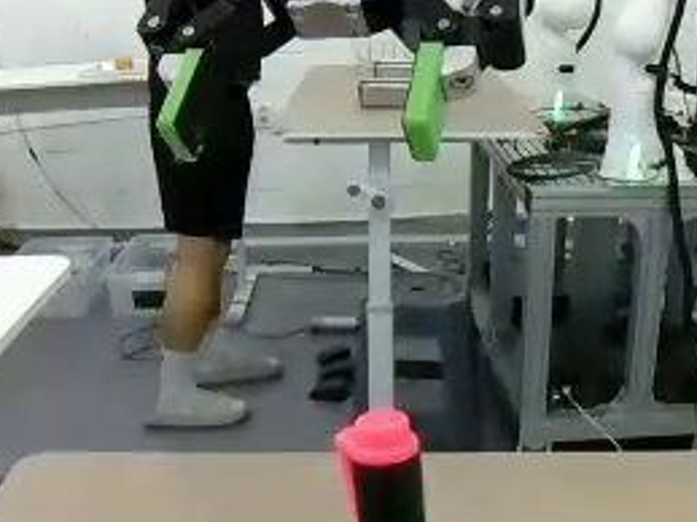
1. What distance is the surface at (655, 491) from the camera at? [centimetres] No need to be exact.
Close to 68 centimetres.
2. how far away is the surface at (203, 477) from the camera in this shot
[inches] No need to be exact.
Somewhere near 28 inches.
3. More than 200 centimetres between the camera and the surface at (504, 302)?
yes
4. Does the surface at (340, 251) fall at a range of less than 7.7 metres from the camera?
yes
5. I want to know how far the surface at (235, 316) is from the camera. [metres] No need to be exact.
It's 3.56 metres away.
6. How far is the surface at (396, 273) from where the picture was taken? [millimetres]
The camera is 3601 millimetres from the surface at (396, 273).
